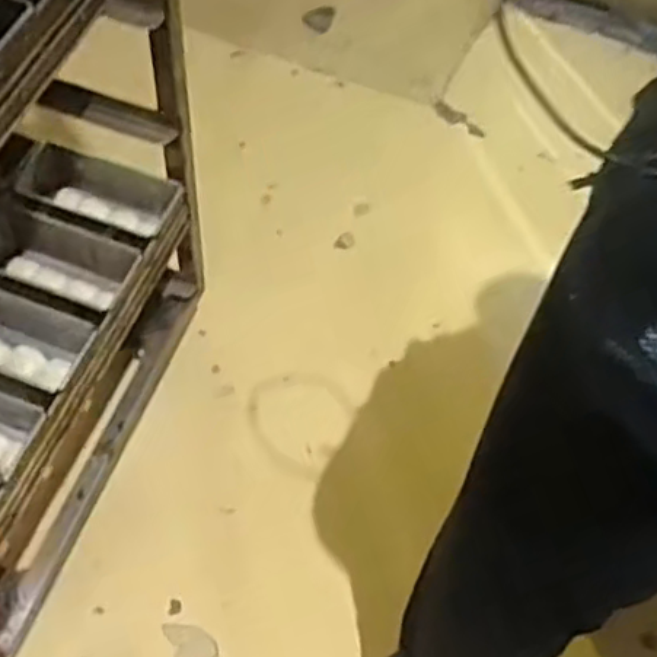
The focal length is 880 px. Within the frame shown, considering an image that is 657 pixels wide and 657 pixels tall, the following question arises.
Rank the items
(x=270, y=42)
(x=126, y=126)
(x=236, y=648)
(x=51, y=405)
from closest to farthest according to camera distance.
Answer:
1. (x=51, y=405)
2. (x=126, y=126)
3. (x=236, y=648)
4. (x=270, y=42)

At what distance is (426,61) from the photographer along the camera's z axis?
2026 mm

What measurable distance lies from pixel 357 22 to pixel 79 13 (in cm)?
121.8

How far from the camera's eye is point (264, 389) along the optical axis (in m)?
1.51

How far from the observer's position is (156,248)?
1.17 metres

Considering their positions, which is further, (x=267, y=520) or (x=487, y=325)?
(x=487, y=325)

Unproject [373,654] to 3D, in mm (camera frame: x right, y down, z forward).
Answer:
(68, 491, 1314)

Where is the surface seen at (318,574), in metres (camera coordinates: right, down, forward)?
(-0.016, 0.387, 1.371)

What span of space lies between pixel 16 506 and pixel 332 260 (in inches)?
33.35

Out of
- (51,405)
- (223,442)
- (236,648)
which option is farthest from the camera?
(223,442)

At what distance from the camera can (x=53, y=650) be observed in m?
1.28

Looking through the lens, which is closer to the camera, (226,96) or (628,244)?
(628,244)

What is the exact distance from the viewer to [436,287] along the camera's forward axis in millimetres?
1687

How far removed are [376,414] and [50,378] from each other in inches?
23.37

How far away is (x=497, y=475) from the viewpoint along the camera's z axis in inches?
30.64

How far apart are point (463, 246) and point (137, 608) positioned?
0.90 m

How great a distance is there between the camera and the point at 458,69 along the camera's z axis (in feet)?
6.62

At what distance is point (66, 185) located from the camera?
4.141 feet

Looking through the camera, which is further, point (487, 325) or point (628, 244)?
point (487, 325)

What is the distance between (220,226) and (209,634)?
749mm

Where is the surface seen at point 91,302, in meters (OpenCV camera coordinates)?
(-0.313, -0.035, 1.147)

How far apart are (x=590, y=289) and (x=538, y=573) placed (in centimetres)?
31.3

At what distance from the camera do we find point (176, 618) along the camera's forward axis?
1.32 metres
